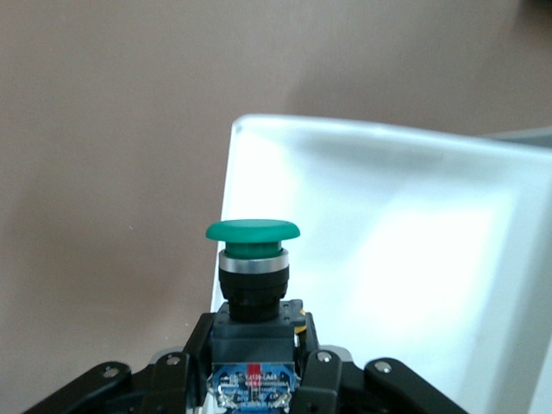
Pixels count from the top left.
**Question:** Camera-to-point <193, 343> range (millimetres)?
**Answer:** 131

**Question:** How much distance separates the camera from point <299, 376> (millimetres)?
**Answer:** 135

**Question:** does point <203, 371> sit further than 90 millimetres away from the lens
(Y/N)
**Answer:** Y

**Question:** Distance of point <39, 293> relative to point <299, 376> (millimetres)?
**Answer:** 310

